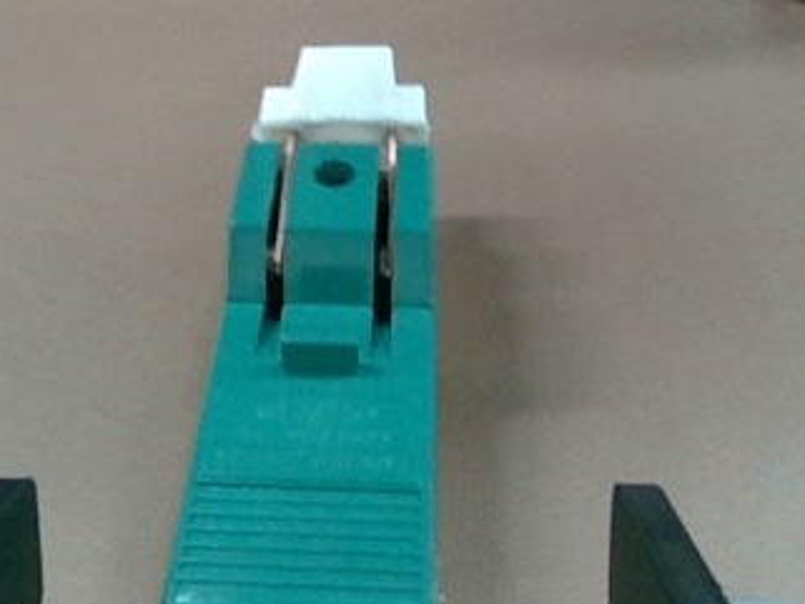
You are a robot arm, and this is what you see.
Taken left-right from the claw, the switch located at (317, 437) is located 0.2cm left.
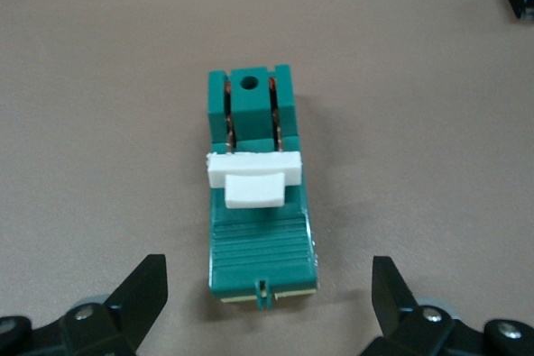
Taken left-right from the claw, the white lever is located 0.4cm left.
